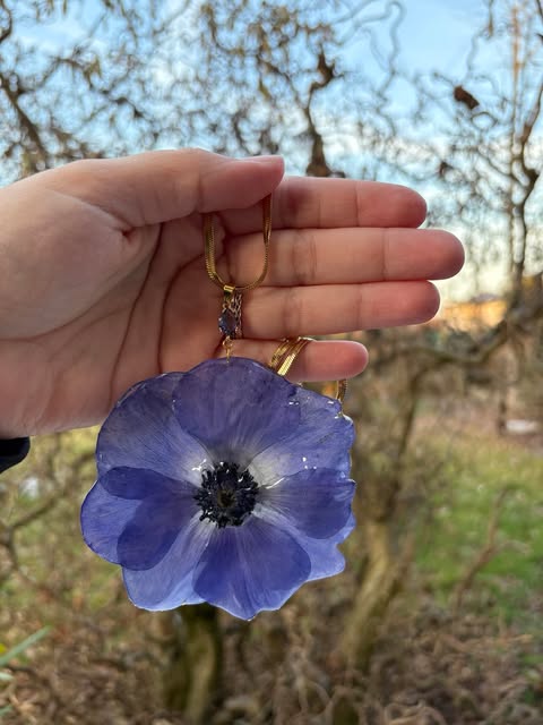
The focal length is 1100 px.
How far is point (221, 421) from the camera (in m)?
0.341
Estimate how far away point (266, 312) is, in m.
0.380
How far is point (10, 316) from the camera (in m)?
0.370
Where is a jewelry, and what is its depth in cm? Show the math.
Pixel: (224, 477)
Edge pixels: (187, 603), (268, 198)
Size in pixels = √((268 − 187)² + (603 − 198)²) = 413 px
Physical size ≈ 12.8 cm
Distance = focal length × physical size ÷ size in pixels = 1100 × 12.8 ÷ 413 = 34.1 cm
